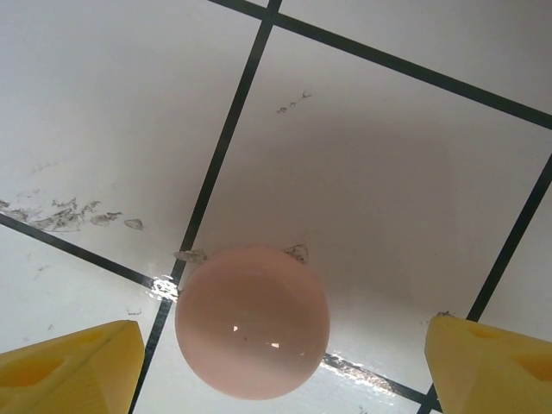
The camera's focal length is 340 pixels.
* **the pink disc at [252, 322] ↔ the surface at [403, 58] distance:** 9.5 cm
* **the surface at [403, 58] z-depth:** 10.5 cm
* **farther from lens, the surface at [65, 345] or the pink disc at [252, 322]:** the pink disc at [252, 322]
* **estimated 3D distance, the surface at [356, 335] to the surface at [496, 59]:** 9.9 cm
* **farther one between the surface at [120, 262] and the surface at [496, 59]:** the surface at [120, 262]
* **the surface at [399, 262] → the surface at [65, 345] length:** 9.7 cm
